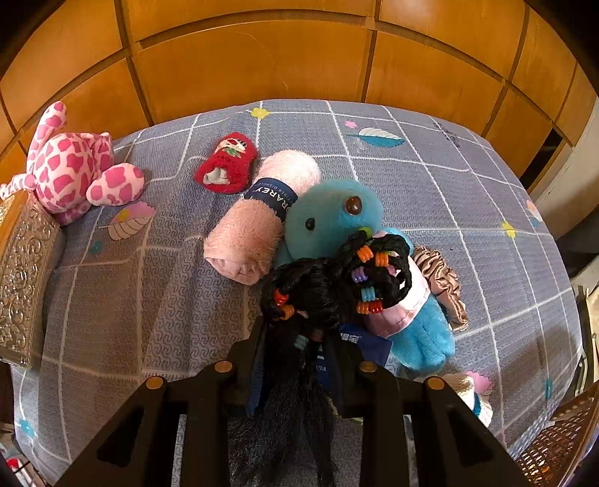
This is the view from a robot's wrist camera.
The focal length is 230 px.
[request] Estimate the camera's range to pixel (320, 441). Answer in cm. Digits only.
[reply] 8.5
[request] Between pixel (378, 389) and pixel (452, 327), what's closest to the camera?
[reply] pixel (378, 389)
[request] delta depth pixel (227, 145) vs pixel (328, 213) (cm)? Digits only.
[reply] 5.0
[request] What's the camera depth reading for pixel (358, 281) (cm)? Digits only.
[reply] 9.7
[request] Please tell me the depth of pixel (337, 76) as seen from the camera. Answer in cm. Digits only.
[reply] 28.4
